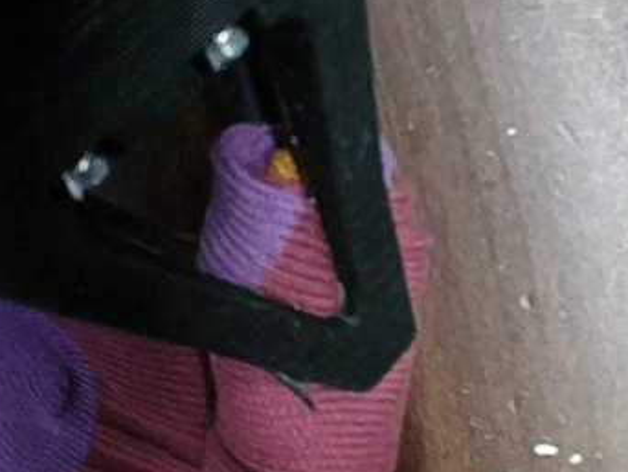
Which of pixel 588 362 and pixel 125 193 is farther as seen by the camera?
pixel 125 193

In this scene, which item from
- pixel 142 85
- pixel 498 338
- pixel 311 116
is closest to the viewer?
pixel 142 85

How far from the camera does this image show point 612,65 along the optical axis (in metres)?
0.121

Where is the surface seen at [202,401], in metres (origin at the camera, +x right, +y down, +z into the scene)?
(-0.024, 0.035, 0.127)

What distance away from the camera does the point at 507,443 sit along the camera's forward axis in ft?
0.400

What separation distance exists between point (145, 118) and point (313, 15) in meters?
0.024

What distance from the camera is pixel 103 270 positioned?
69mm

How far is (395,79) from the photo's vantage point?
0.425 ft

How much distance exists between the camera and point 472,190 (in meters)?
0.126

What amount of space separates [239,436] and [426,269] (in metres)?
0.050

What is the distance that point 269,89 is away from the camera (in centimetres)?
9.5

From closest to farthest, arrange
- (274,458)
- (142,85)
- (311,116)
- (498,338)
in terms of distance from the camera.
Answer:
(142,85) → (311,116) → (274,458) → (498,338)

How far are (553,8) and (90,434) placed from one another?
0.142 meters

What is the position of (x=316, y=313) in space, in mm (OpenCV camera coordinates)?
(0, 12, 95)

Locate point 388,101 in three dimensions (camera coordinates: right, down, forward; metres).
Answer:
(0.016, -0.029, 0.130)

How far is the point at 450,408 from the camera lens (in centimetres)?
12.5

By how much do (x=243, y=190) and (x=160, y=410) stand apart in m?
0.063

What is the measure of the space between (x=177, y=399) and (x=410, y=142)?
0.074 meters

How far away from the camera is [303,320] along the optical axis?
0.092 metres

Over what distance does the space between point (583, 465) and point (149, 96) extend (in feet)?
0.371

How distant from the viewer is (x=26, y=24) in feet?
0.177

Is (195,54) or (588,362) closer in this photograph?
(195,54)

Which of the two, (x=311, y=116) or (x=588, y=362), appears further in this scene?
(x=588, y=362)
